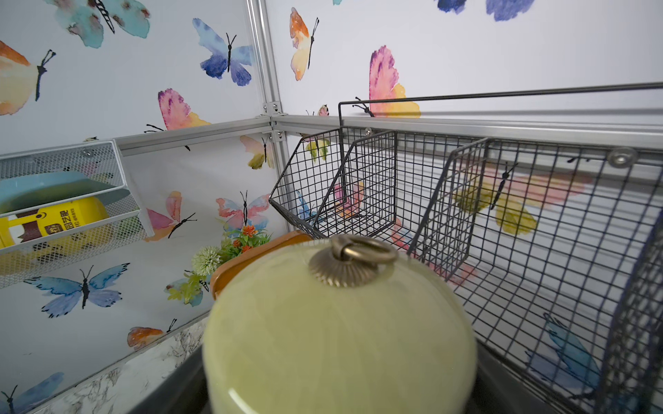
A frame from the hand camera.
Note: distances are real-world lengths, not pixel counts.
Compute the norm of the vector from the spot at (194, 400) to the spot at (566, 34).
31.6 cm
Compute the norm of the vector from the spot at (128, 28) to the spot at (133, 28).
0.7 cm
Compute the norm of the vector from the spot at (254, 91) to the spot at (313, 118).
22.0 cm
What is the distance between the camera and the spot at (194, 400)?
6.4 cm
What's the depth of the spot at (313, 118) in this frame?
44.1 cm
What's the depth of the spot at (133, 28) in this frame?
42.2 cm
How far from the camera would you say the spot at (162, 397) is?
6.6 cm
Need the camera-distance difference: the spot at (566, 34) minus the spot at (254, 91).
-37.4 cm
